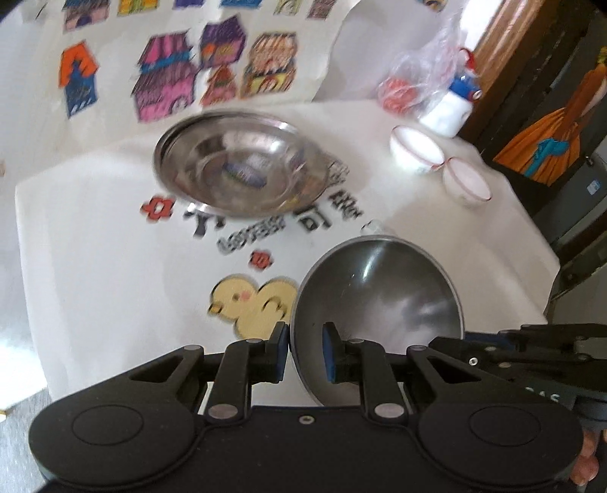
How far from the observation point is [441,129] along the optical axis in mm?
473

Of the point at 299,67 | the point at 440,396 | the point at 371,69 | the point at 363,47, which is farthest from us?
the point at 371,69

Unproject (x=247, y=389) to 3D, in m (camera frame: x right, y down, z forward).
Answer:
(-0.016, 0.035, 0.072)

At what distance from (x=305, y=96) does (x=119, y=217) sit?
0.324m

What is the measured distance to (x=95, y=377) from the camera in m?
0.145

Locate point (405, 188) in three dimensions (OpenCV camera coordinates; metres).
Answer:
(0.131, -0.096, 0.348)

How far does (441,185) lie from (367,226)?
0.612 feet

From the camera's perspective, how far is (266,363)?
9.6cm

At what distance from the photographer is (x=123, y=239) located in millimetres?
204

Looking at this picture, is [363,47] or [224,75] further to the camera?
[363,47]

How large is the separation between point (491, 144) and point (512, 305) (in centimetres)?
65.5

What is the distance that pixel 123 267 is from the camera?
0.631ft

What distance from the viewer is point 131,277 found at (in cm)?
19.1

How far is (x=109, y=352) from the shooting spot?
15.8 cm

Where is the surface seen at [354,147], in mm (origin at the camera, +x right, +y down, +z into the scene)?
(67, -157, 364)

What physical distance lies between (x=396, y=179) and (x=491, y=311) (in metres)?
0.208

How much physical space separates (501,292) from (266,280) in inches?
11.72

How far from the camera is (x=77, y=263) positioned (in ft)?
0.586

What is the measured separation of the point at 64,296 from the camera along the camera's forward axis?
0.532ft

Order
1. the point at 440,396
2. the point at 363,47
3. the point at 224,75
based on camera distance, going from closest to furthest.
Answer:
the point at 440,396
the point at 224,75
the point at 363,47

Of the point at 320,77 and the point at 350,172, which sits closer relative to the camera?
the point at 350,172

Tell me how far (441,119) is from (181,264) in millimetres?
517

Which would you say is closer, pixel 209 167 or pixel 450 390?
pixel 450 390
